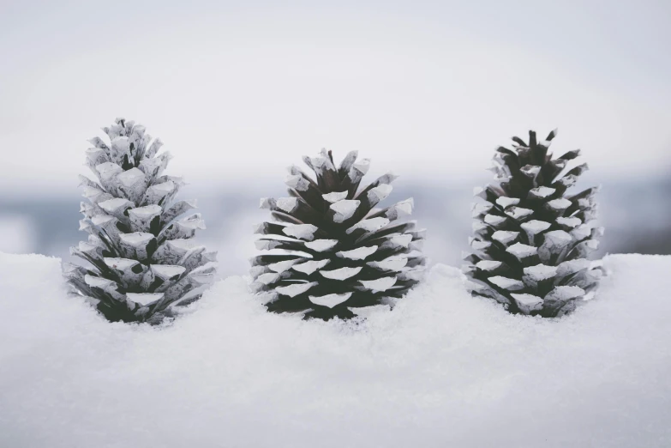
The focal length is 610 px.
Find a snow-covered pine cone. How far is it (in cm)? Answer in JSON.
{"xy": [137, 232], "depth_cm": 26.5}
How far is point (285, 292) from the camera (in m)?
0.264
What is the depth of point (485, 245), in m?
0.289
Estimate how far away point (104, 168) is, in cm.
26.2
